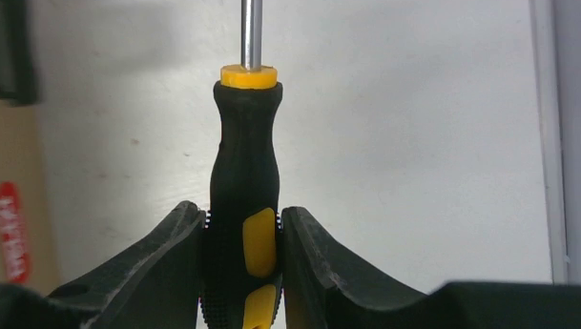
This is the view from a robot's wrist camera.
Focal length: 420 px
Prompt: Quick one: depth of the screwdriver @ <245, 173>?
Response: 4.5 in.

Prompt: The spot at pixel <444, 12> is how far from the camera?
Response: 12.5 in.

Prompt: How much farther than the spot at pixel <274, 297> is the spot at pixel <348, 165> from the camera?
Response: 8.7 in.

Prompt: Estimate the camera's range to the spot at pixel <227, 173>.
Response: 4.6 in.

